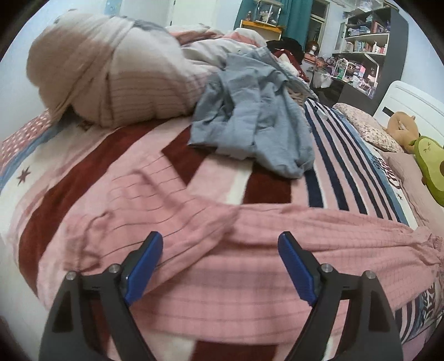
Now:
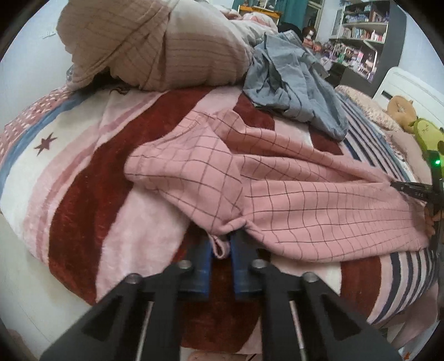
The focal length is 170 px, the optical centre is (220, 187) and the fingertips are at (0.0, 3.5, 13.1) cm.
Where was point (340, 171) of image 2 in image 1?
[238, 240]
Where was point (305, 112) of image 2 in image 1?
[238, 149]
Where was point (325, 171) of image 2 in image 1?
[220, 239]
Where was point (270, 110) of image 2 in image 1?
[206, 148]
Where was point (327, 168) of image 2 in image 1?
[226, 234]
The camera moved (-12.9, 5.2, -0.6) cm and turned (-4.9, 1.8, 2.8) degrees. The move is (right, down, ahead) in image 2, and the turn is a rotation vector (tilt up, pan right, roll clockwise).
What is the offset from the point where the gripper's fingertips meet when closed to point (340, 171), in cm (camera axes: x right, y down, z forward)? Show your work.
Match in image 1: (238, 240)
Lens distortion: too large to triangulate
Estimated depth ≈ 17.1 cm
Right of the camera ≈ 14.8 cm
Down from the camera ≈ -1.9 cm
From the fingertips = (right, down, depth) − fingertips = (14.8, -1.9, 17.1) − (0.0, 3.5, 13.1) = (14.8, -5.4, 4.0) cm
Between the fingers? no
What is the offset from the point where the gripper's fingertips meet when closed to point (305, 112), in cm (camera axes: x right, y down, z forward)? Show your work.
Match in image 1: (238, 149)
Lens distortion: too large to triangulate
Estimated depth ≈ 25.0 cm
Right of the camera ≈ 14.7 cm
Down from the camera ≈ -13.1 cm
From the fingertips = (right, down, depth) − fingertips = (14.7, -13.1, 25.0) − (0.0, 3.5, 13.1) = (14.7, -16.6, 11.9) cm
Between the fingers? no
